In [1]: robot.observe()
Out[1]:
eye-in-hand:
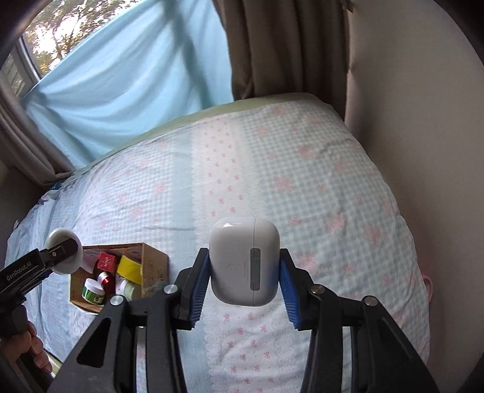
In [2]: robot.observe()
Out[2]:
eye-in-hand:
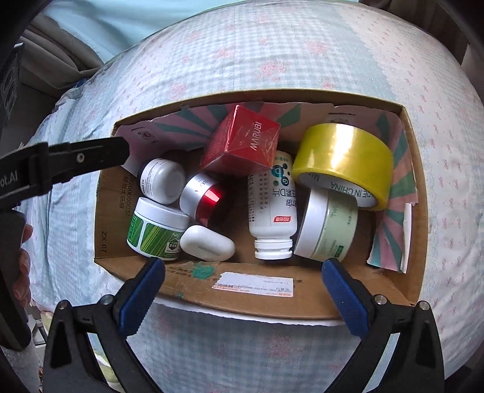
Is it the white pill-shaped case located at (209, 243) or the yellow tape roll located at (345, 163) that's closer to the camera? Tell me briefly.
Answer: The yellow tape roll sits closer.
